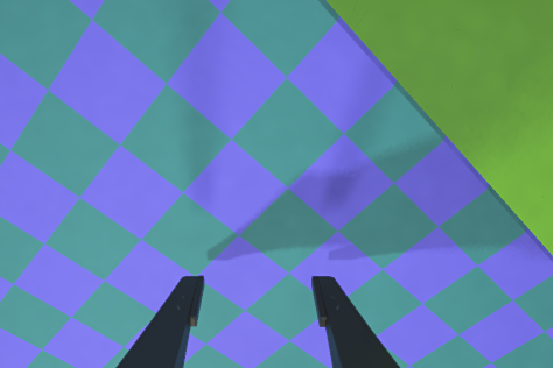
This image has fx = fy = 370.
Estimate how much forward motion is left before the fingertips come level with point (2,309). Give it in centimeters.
Ignoring sideways offset, point (2,309) is ahead of the fingertips along the gripper's axis by 1.1 centimeters.
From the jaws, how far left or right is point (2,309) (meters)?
The horizontal offset in the image from the tool tip to point (2,309) is 0.120 meters to the left.
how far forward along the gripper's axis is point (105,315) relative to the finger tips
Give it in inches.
Projected onto the approach axis, the distance from the fingertips to point (105,315) comes to 0.5 inches.
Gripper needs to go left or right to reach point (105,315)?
Relative to my fingers, point (105,315) is on my left.
